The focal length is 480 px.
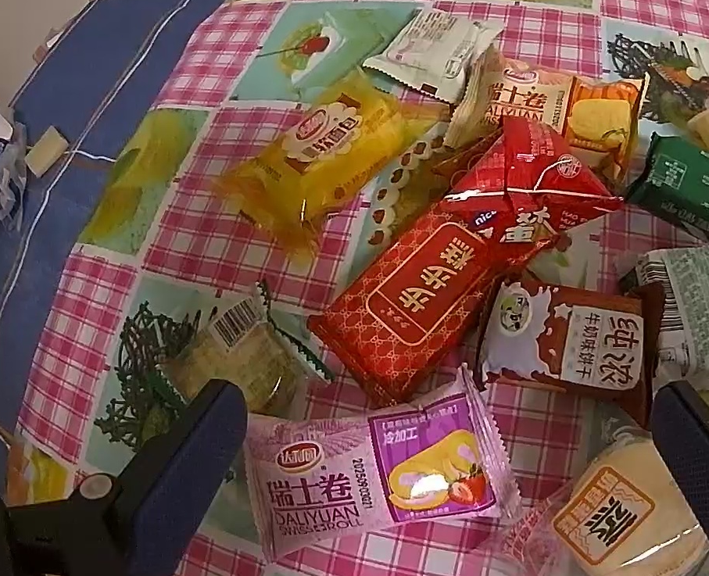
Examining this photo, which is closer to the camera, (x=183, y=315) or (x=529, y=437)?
(x=529, y=437)

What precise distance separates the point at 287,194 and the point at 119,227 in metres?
0.139

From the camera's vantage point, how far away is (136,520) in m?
0.066

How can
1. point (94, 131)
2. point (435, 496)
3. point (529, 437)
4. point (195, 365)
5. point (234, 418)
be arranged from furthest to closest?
point (94, 131) → point (195, 365) → point (529, 437) → point (435, 496) → point (234, 418)

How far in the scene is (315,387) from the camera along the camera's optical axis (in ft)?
0.710

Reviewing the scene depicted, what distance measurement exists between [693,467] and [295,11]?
1.238ft

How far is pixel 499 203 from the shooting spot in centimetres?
17.4

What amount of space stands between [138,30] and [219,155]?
0.229 meters

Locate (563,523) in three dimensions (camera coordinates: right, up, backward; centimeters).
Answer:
(6.7, -8.2, -13.8)

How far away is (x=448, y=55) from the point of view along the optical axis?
0.821 ft

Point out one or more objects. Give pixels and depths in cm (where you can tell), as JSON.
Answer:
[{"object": "pink Swiss roll packet", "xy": [382, 479], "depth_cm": 16.0}, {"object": "red packet", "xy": [424, 303], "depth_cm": 20.7}, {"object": "clear-wrapped round cake", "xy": [628, 515]}, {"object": "brown biscuit packet", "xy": [566, 344], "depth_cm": 17.1}, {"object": "yellow packet", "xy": [323, 159], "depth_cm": 21.1}, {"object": "green packet", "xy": [701, 191], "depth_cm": 18.0}]

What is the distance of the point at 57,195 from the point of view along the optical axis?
31.4 cm

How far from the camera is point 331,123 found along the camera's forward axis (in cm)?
22.2

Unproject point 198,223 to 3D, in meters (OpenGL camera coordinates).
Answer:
(-0.091, 0.035, -0.267)

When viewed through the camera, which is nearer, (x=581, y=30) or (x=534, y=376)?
(x=534, y=376)

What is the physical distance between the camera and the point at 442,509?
0.522 ft

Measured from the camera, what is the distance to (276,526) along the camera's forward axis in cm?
16.8

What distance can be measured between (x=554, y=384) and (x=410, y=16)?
26.5cm
